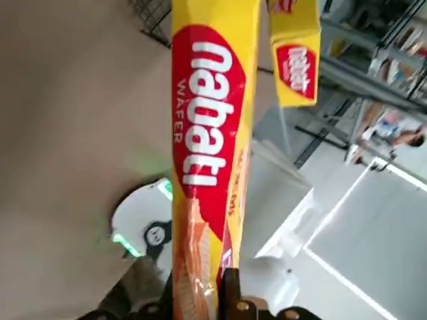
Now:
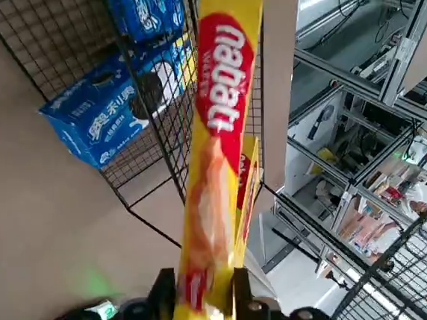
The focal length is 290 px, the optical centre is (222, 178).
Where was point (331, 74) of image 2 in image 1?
out of view
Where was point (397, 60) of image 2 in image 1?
out of view
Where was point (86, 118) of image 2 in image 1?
out of view
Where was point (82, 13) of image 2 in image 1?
out of view
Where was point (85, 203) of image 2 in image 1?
[123, 55]
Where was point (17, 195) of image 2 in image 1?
[56, 41]
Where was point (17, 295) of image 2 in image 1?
[85, 167]
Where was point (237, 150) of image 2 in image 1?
moved
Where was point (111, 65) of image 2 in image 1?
out of view
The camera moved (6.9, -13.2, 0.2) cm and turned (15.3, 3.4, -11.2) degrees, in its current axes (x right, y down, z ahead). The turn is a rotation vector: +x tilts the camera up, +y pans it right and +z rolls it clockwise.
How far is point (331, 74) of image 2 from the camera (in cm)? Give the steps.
Match in image 1: out of view, so can't triangulate
Estimated depth: about 134.7 cm
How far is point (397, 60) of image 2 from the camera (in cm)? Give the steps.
Match in image 1: out of view, so can't triangulate
Estimated depth: about 105.4 cm
